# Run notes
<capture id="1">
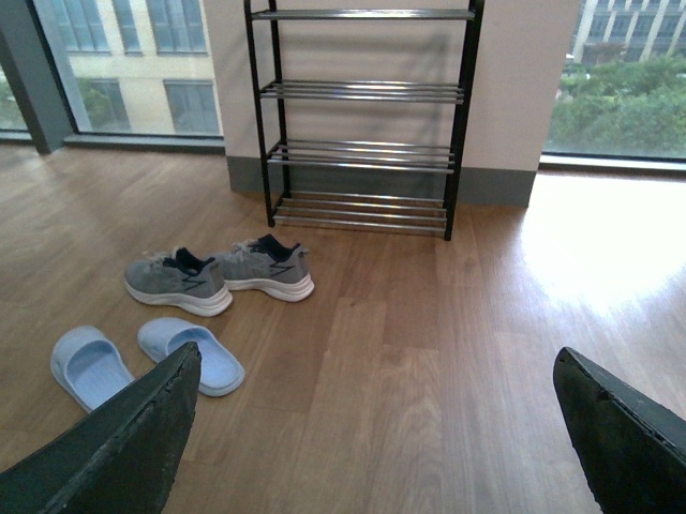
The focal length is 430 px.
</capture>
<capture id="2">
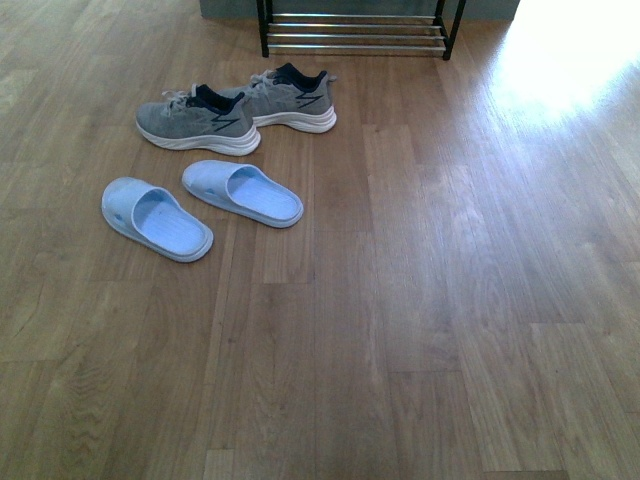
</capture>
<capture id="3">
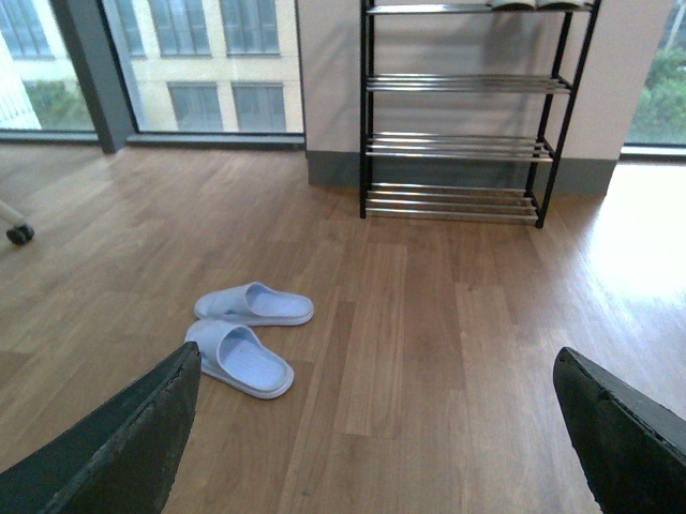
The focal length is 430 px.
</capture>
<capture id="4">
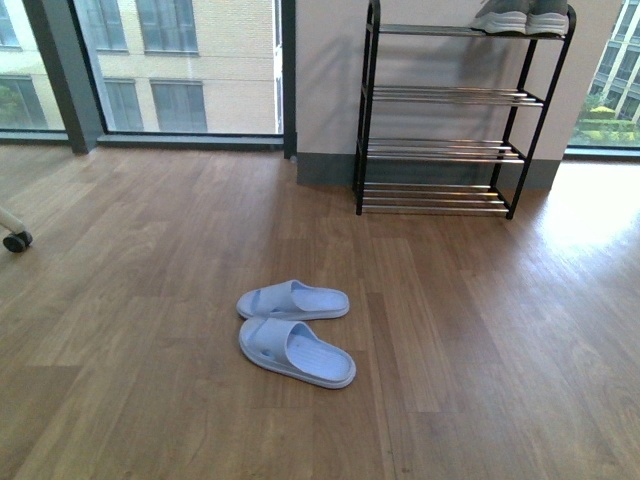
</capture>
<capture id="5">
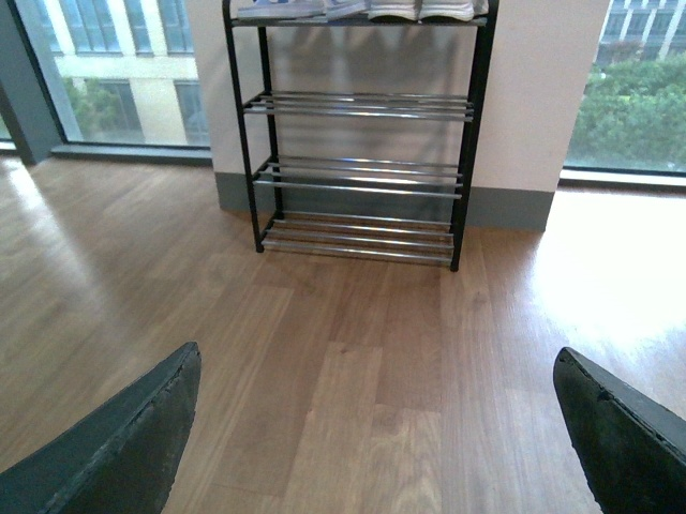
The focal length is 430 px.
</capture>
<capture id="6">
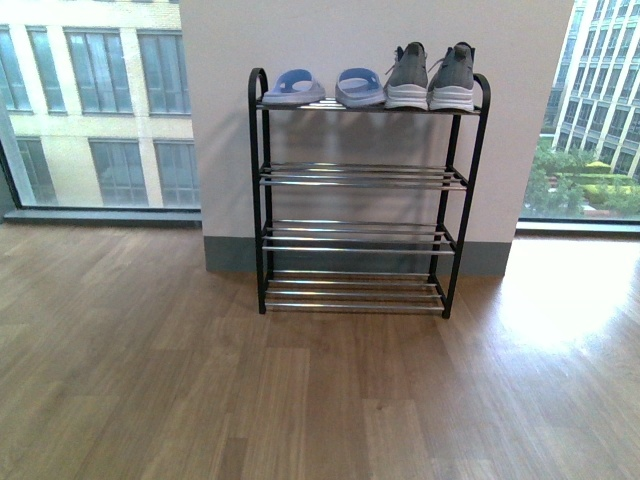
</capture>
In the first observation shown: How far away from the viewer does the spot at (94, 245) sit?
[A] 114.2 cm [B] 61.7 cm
[A]
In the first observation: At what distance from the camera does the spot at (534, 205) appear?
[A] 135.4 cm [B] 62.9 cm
[A]
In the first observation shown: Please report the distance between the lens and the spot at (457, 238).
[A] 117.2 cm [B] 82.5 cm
[A]
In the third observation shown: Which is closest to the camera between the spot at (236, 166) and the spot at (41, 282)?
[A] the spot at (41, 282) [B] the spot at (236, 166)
[A]
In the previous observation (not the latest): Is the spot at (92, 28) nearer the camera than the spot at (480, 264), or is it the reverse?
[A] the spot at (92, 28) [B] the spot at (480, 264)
[B]
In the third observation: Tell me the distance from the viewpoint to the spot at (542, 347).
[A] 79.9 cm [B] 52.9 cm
[A]
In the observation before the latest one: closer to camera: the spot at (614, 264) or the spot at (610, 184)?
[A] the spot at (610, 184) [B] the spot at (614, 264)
[B]
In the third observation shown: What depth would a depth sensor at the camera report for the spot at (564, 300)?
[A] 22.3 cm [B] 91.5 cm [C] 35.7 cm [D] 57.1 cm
[B]
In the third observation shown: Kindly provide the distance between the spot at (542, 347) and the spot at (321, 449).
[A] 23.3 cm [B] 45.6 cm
[B]
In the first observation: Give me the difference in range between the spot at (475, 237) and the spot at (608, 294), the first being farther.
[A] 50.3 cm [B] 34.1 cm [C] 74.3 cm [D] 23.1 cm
[D]
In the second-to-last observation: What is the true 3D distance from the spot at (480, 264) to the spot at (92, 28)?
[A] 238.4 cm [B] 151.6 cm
[B]
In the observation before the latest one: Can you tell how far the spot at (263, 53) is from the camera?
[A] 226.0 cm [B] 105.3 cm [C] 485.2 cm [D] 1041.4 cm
[B]
